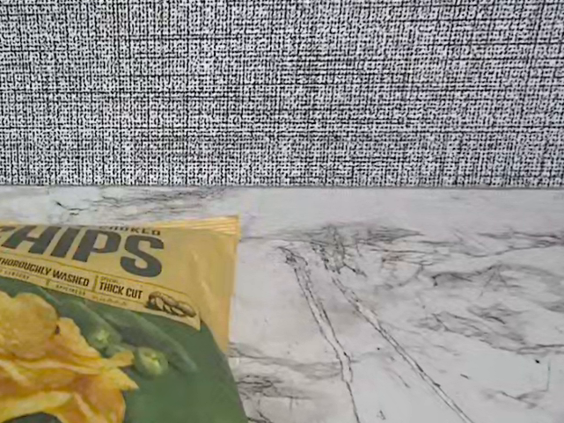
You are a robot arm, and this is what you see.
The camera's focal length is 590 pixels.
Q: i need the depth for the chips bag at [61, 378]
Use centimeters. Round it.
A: Approx. 22 centimeters
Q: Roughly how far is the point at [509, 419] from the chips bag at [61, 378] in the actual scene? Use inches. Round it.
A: Approx. 9 inches
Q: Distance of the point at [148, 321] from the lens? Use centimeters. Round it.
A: Approx. 27 centimeters
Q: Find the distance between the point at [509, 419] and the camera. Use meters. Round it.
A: Approx. 0.35 meters
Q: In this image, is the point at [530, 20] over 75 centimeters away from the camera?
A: No
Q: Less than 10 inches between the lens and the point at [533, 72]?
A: No
